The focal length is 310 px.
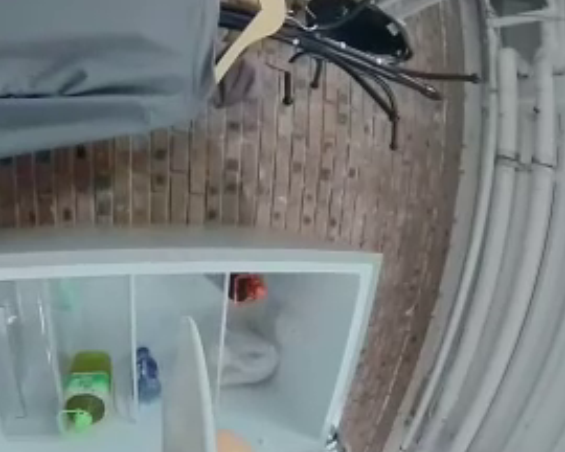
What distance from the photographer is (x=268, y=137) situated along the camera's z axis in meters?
1.109

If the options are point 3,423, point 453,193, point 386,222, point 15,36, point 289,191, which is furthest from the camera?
point 453,193

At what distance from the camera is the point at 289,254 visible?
0.546 metres

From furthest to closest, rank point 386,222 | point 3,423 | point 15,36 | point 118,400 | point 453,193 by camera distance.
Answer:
point 453,193, point 386,222, point 118,400, point 3,423, point 15,36

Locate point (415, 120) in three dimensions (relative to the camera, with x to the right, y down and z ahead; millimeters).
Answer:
(576, -461, 1425)

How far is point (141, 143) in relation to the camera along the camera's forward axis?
0.913m

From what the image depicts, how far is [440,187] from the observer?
1.542m

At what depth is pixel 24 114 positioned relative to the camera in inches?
15.91

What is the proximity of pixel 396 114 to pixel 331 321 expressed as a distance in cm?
42.9

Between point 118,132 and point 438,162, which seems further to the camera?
point 438,162

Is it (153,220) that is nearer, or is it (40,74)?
(40,74)

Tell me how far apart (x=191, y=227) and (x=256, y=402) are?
1.709ft

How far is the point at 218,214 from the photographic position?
3.434ft

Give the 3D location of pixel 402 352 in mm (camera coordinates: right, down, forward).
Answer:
(643, 610, 1568)

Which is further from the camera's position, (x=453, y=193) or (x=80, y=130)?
(x=453, y=193)

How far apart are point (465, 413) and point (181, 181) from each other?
1.678 m

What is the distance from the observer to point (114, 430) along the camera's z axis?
1.767 feet

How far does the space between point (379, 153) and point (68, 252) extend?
4.028 feet

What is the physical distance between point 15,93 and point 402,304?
1598 mm

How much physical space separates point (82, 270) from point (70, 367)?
446mm

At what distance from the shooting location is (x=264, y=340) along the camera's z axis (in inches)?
33.99

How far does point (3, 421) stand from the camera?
1.316ft

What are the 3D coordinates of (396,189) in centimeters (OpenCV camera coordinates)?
(47.9, -16.1, 140.5)
